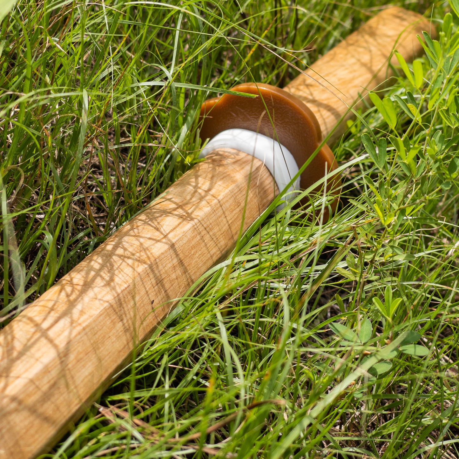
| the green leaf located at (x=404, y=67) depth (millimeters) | 336 |
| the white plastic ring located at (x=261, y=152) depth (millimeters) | 371 |
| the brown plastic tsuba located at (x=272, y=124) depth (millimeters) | 354 |
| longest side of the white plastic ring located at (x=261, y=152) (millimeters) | 48 |
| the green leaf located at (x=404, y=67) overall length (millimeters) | 18 |
